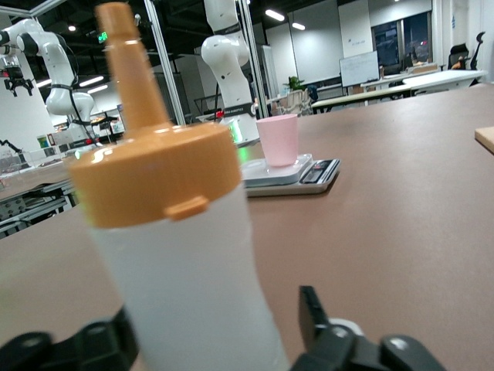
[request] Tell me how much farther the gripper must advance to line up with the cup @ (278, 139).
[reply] Looks like 36.2 cm.
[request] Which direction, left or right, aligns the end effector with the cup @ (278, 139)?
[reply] For the cup @ (278, 139), it's right.
